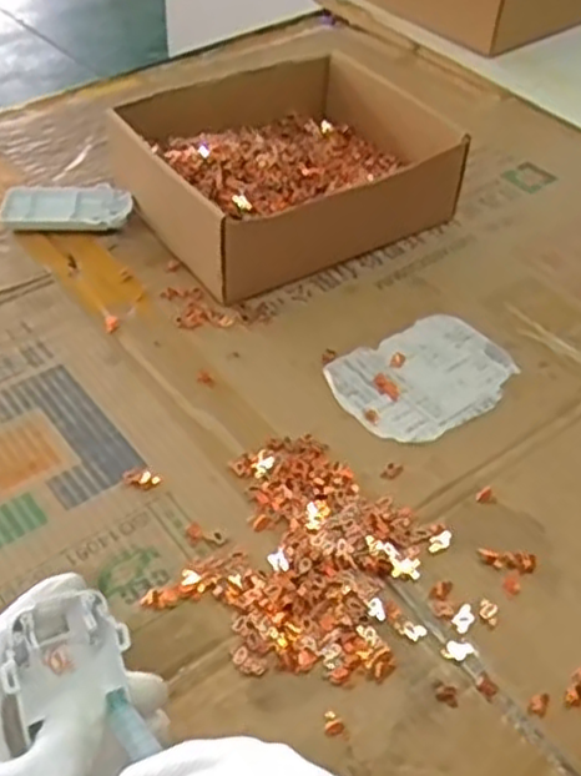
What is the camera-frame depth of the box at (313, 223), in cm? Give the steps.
Edges: (150, 228), (463, 131)
True span parallel to the image plane ≈ 25.0 cm
Span in the image = √((463 - 150)² + (228 - 131)²) = 328 px
Focal length ≈ 860 px
Distance from the camera = focal length · true span / span in the image = 860 · 25.0 / 328 = 65.5 cm
